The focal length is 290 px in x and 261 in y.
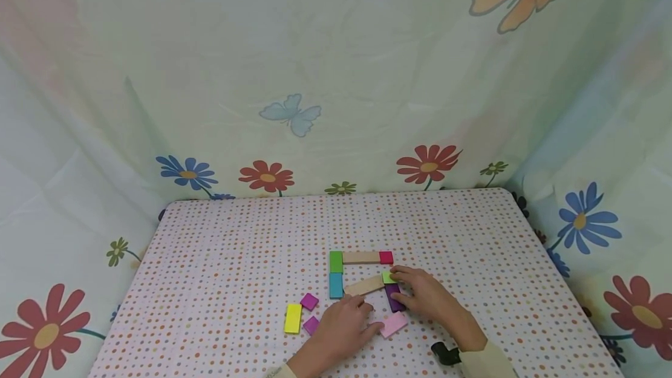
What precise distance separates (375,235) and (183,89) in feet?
1.883

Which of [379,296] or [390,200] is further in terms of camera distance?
[390,200]

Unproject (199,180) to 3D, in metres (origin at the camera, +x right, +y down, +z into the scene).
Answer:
(-0.383, -0.026, 0.782)

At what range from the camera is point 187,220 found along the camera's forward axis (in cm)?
82.5

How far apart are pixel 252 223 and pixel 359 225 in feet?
0.996

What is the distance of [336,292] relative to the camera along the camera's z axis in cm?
65.0

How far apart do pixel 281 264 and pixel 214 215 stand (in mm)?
276

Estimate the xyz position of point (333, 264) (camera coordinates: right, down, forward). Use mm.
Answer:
(-7, 200, 696)

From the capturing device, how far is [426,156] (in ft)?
2.378

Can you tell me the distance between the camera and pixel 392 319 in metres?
0.613

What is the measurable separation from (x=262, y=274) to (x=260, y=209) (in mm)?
220

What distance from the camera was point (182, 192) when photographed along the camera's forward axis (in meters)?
0.832

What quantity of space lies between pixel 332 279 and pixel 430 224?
307 mm

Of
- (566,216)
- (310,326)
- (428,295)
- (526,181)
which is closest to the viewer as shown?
(428,295)

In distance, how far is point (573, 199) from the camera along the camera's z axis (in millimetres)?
676

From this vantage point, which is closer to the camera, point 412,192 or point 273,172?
point 273,172

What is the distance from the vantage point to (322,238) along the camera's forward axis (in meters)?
0.763

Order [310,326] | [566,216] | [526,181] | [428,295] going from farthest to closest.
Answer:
[526,181] → [566,216] → [310,326] → [428,295]

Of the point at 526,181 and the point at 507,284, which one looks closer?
the point at 507,284

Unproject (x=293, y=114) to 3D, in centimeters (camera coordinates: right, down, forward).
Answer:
(-8.9, -17.2, 58.6)

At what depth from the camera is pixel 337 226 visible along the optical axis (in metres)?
0.790

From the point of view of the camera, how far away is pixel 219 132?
24.71 inches

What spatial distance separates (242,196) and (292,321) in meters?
0.423
